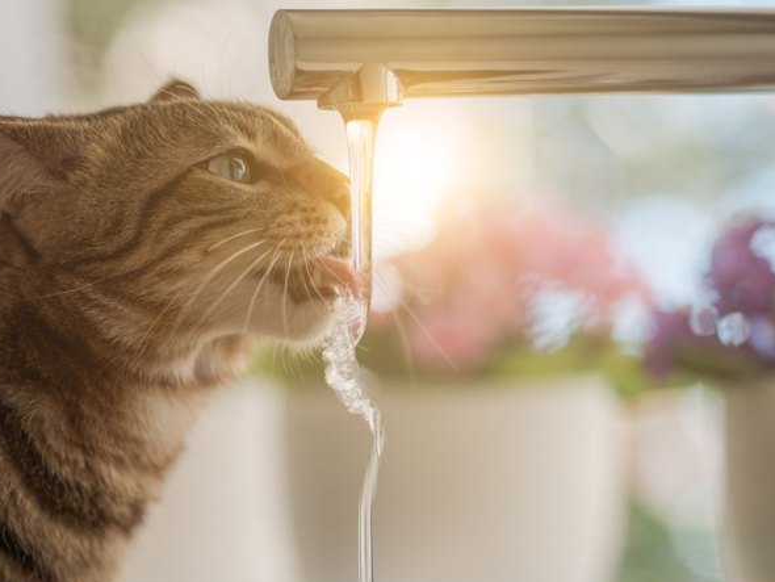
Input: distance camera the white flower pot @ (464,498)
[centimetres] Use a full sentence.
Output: The white flower pot @ (464,498) sits 84.2 centimeters from the camera.
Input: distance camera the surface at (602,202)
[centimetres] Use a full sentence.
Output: The surface at (602,202) sits 99.6 centimeters from the camera.
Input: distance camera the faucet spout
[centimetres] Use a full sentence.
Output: The faucet spout sits 59.9 centimeters from the camera.
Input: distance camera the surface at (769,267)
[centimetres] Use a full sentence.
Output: The surface at (769,267) sits 78.1 centimeters from the camera.
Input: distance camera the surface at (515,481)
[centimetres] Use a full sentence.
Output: The surface at (515,481) sits 84.2 centimeters from the camera.
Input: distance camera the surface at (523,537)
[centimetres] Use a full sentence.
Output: The surface at (523,537) sits 84.9 centimeters from the camera.
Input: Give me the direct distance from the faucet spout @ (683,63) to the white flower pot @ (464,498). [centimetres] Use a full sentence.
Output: As the crow flies, the faucet spout @ (683,63) to the white flower pot @ (464,498) is 28.4 centimeters.
